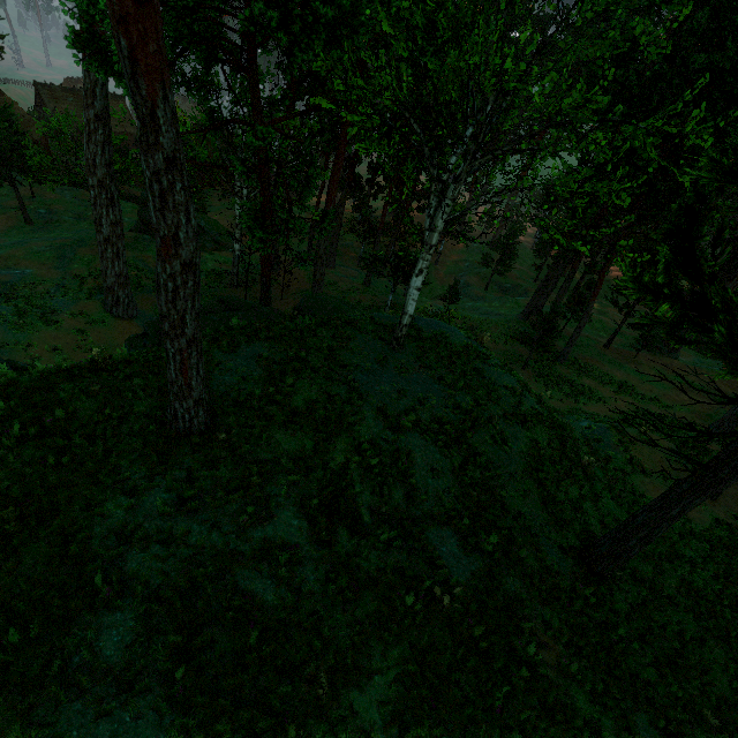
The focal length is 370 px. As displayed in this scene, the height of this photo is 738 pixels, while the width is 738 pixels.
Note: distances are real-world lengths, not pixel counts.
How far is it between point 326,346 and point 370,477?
537 cm

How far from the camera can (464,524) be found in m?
10.9

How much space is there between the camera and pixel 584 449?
20750 millimetres

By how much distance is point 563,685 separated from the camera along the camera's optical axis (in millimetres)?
8031

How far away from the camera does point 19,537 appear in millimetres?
6848

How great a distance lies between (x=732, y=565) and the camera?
1451cm

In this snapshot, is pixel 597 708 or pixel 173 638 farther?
pixel 597 708

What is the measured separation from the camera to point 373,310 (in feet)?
115

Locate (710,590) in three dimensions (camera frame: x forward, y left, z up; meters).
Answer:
(13.07, -12.11, -7.86)

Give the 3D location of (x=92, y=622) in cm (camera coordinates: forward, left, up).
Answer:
(625, 468, -429)

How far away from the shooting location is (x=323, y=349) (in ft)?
44.6

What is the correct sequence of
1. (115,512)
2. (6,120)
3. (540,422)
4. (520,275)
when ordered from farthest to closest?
(520,275)
(6,120)
(540,422)
(115,512)

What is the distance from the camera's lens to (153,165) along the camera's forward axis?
5766 millimetres

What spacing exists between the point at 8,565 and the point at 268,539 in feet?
14.5

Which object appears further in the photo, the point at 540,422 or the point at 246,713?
the point at 540,422

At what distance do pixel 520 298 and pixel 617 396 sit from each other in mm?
18513

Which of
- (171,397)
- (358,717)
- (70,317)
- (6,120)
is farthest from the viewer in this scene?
(6,120)

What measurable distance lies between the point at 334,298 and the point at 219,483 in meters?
14.1

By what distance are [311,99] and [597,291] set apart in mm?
28363

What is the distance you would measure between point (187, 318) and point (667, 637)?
1590 centimetres

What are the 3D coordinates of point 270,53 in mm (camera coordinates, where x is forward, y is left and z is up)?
(16562, 4425, 14156)

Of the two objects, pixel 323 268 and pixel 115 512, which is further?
pixel 323 268

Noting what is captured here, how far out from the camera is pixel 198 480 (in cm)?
850
